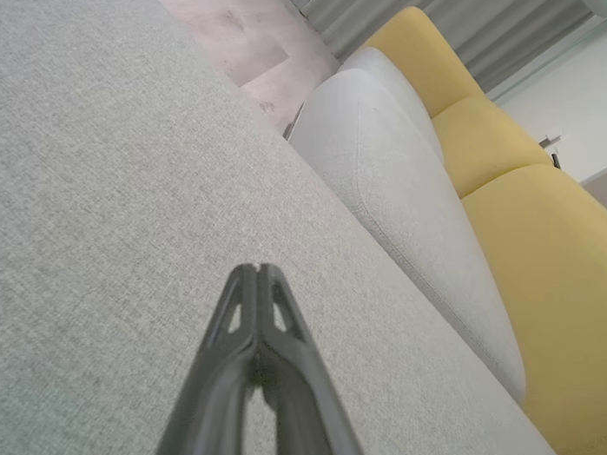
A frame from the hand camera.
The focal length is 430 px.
Query: Depth to the spot at (354, 86), please.
Result: Approx. 1.28 m.
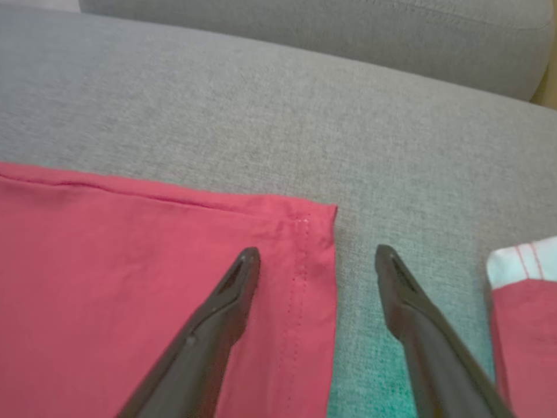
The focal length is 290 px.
Query: Depth to the spot at (296, 325), please.
Result: Approx. 0.11 m.
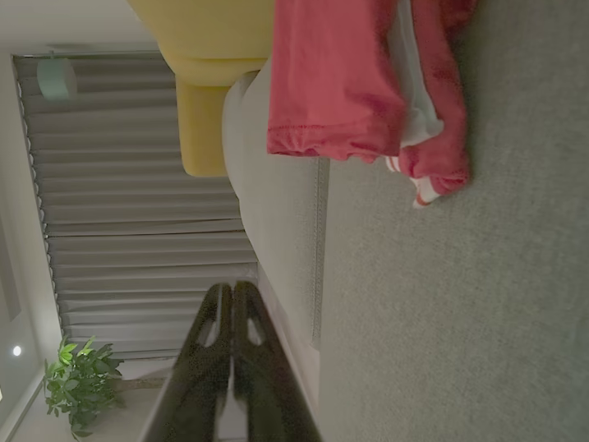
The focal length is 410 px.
Query: Depth to the spot at (184, 299), please.
Result: Approx. 3.91 m.
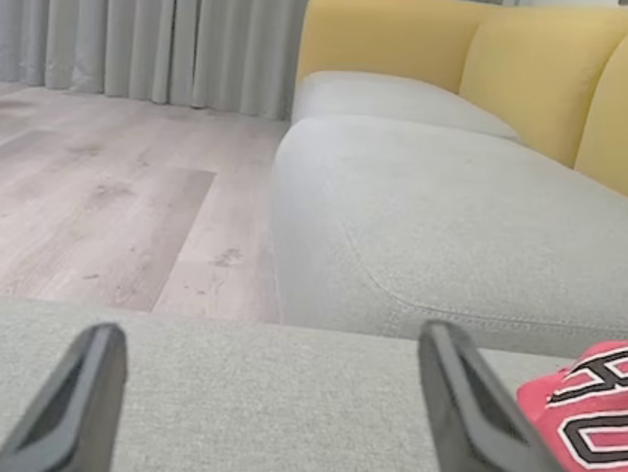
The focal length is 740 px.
Query: Depth to the spot at (192, 67), please.
Result: Approx. 3.68 m.
